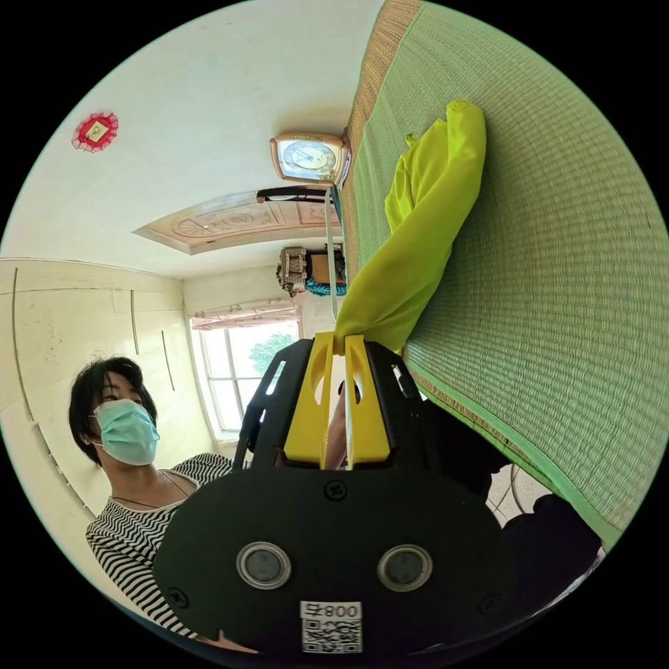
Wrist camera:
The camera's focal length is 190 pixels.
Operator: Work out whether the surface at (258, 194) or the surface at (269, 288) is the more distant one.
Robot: the surface at (269, 288)
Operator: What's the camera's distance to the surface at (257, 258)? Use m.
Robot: 3.01 m
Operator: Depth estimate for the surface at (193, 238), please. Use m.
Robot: 1.93 m
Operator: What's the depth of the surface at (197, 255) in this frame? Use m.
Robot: 2.33 m
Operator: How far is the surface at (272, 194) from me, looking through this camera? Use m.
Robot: 1.26 m
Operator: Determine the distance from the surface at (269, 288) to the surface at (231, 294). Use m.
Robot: 0.81 m
